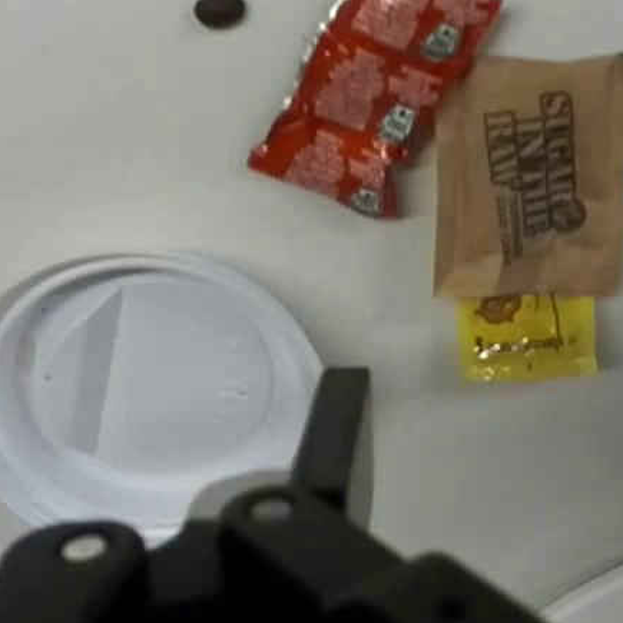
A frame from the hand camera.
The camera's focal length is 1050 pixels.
### which way does the brown sugar packet at (536,175) move in the image to get to the smaller yellow packet at (530,337), up or down?
Down.

### To put the round white lid at the brown sugar packet at (536,175), which way in the frame must it move? Answer with up or down.
Up.

### To end up at the red packet at (381,83), should the smaller yellow packet at (530,337) be nudged left or right?
Left.

### Relative to the round white lid, is the red packet at (381,83) up or down in the image?
Up.

### Right or left? Which way must the round white lid be moved for it to appear horizontally centred in the photo?
Right.

### In the photo, is the brown sugar packet at (536,175) further right or further left than the red packet at (381,83)?
Right.

